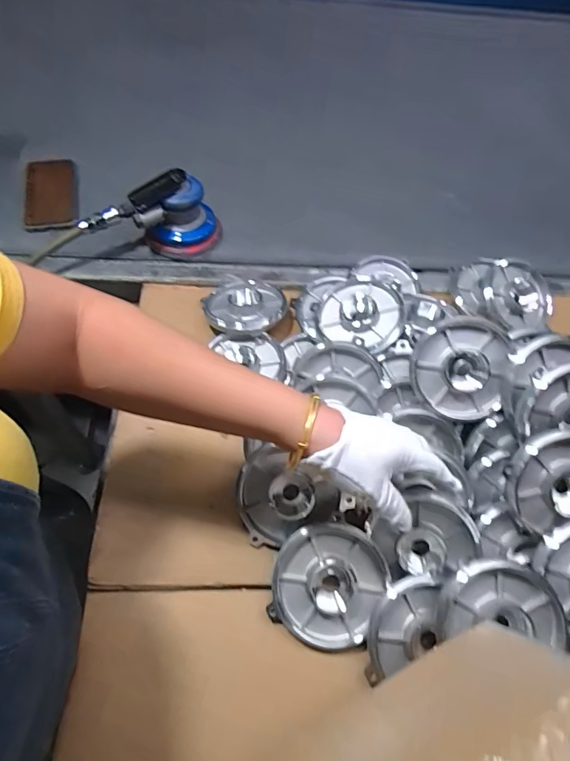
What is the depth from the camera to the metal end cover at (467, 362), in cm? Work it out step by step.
Edges: (460, 315), (461, 422)
Actual size across the view: about 11.8 cm
Size in pixels = sqrt((461 - 460)^2 + (422 - 315)^2) = 107 px
Focal length: about 460 px
Depth = focal length * actual size / size in pixels = 460 * 11.8 / 107 = 50.7 cm
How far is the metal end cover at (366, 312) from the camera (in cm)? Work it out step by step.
Edges: (317, 317), (405, 317)
Actual size across the view: about 11.1 cm
Size in pixels = 405 - 317 = 88 px
Depth = focal length * actual size / size in pixels = 460 * 11.1 / 88 = 58.0 cm
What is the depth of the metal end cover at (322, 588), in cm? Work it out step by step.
Edges: (329, 522), (329, 652)
Actual size across the view: about 12.6 cm
Size in pixels = 652 - 522 = 130 px
Depth = focal length * actual size / size in pixels = 460 * 12.6 / 130 = 44.6 cm
